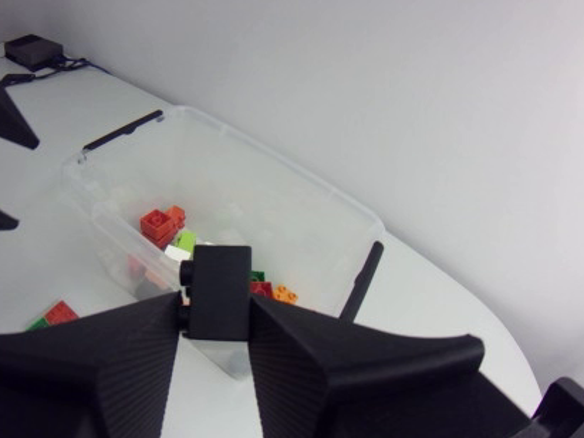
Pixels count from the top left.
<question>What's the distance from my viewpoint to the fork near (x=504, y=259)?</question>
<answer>not in frame</answer>
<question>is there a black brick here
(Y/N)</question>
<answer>Y</answer>
